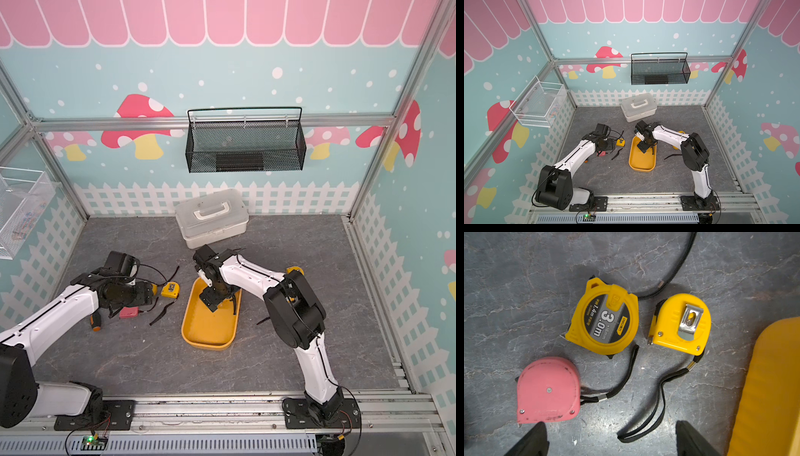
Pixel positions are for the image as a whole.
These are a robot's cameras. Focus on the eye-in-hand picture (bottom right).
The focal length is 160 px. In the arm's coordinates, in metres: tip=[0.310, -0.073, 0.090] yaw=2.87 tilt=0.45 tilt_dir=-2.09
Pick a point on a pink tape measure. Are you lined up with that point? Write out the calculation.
Pink tape measure: pixel (549, 389)
Going straight down, the gripper lands at: (601, 389)
Gap right in the picture ~ -0.051 m
Gap up in the picture ~ 0.008 m
Picture right, in the arm's axes = (cos(yaw), sin(yaw)) = (cos(2.87), sin(2.87)) = (-0.963, 0.268)
Picture up, in the arm's axes = (-sin(yaw), cos(yaw)) = (-0.268, -0.963)
Move = gap right * picture right + gap up * picture up = -0.051 * (-0.963, 0.268) + 0.008 * (-0.268, -0.963) = (0.047, -0.021) m
New position = tip + move = (0.310, -0.073) + (0.047, -0.021) = (0.357, -0.094) m
Length of the move = sqrt(0.047**2 + (-0.021)**2) = 0.051 m
Lined up (within 0.02 m)? 0.051 >= 0.02, so no
